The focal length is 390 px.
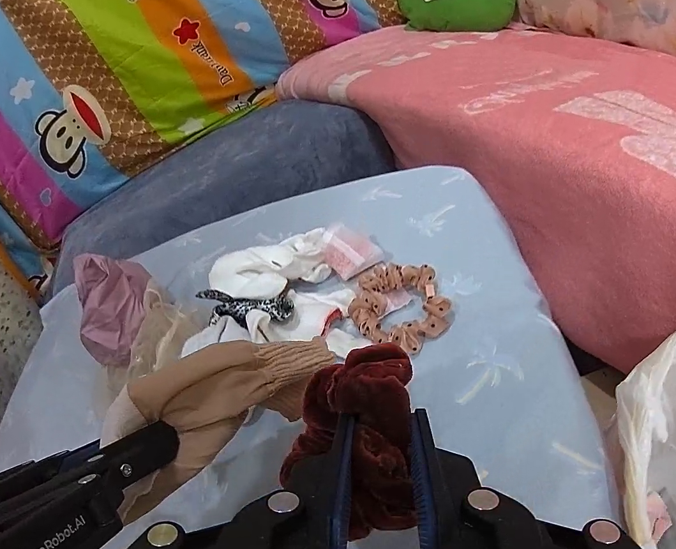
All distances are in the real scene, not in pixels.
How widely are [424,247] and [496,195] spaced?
19.1 cm

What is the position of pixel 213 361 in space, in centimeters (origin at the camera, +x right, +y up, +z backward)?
(-5.5, -3.7, -16.5)

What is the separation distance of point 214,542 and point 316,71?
0.985 m

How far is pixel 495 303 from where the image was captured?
26.9 centimetres

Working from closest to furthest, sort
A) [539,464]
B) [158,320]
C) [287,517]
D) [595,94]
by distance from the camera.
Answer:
1. [287,517]
2. [539,464]
3. [158,320]
4. [595,94]

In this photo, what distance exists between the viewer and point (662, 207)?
0.830ft

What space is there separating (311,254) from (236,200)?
421mm

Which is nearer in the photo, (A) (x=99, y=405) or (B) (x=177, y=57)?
(A) (x=99, y=405)

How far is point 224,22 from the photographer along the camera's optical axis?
810 mm

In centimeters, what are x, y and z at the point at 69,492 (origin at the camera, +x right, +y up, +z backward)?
(-8.0, -5.7, -8.1)

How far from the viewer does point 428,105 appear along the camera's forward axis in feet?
1.715

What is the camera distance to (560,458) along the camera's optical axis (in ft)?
0.562

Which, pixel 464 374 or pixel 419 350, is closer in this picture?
pixel 464 374

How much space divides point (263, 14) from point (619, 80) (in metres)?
0.819

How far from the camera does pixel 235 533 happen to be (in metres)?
0.063

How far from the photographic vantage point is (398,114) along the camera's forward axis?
0.595 m

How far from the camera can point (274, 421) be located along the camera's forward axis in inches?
9.90

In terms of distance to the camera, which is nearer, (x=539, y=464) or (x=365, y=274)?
(x=539, y=464)

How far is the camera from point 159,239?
2.088ft

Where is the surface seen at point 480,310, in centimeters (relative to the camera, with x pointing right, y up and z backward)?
(10.1, -2.4, -26.7)

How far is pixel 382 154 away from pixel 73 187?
749mm

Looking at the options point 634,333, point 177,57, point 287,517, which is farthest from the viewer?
point 177,57

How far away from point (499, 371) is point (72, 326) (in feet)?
1.773
